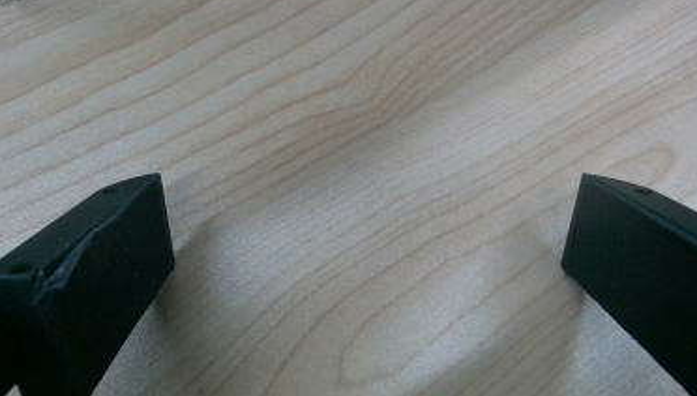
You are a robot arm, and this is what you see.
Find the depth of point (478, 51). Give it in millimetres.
Roughly 137 mm.

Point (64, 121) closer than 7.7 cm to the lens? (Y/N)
N.

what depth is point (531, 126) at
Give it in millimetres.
Roughly 127 mm.

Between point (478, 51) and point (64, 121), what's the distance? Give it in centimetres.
Roughly 13.3 cm.

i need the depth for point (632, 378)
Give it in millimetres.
Roughly 100 mm.

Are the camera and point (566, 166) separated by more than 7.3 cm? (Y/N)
Y.

